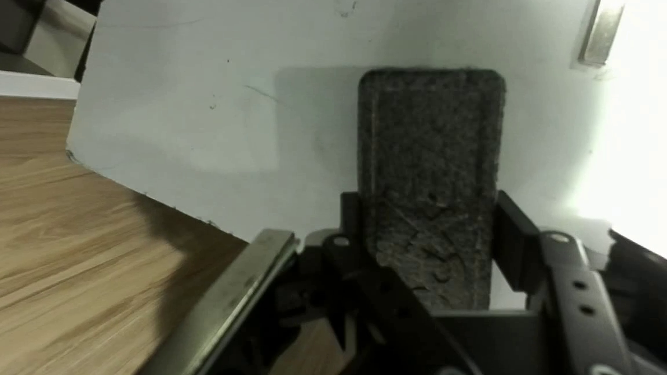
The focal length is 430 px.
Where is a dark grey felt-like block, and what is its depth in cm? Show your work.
Position in the image: (433, 134)
Edges: (358, 187), (496, 190)
Span in pixels = √((496 − 358)² + (190 − 187)²) = 138 px
Real span ≈ 4.7 cm
Depth = focal length × real span ÷ span in pixels = 430 × 4.7 ÷ 138 = 14.6 cm
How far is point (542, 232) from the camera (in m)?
0.130
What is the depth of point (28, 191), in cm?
61.3
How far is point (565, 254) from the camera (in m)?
0.117
